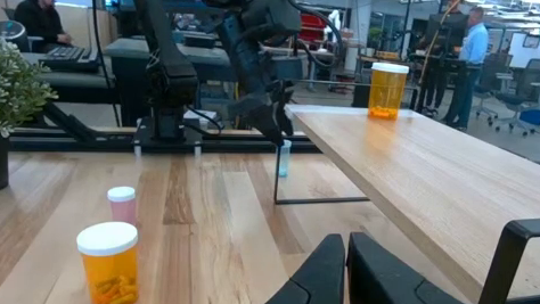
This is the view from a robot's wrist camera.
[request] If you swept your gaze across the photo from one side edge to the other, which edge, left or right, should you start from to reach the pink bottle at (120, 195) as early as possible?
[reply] left
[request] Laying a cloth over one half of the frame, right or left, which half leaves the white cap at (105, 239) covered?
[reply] left
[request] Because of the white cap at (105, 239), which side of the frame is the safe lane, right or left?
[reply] right
